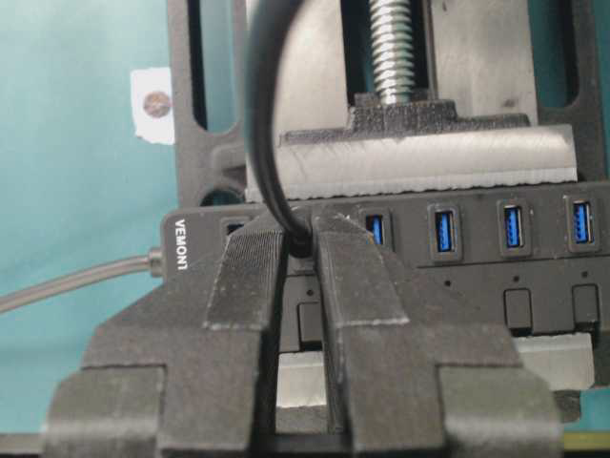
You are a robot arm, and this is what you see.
camera-to-hub seen at (534, 277) distance: 18.6cm.
3D distance between the spot at (127, 156) and the hub seen at (534, 277): 15.6cm.
the spot at (56, 154) to the spot at (92, 258) straight line: 4.4cm.
